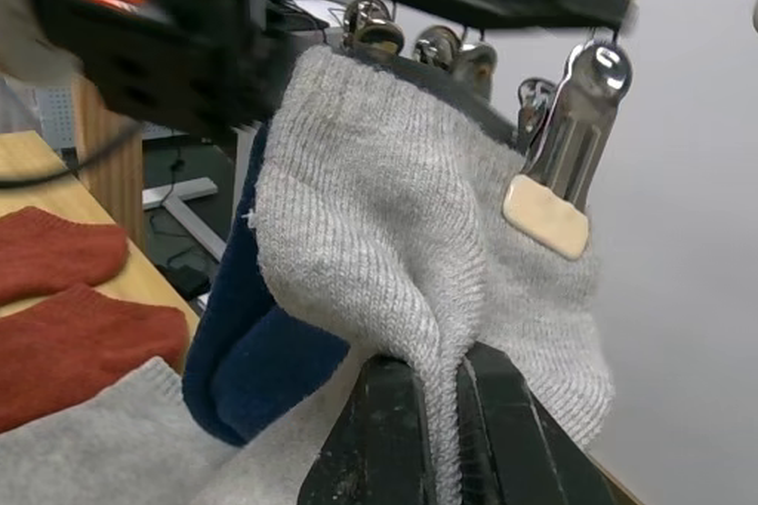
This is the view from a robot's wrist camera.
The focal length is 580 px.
Is the width of the metal clip larger than 2.9 centimetres? Return JSON. -> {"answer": false}
Left or right: in which direction does the metal clip need to move to be horizontally centred, with the camera kept still? Return JSON. -> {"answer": "left"}
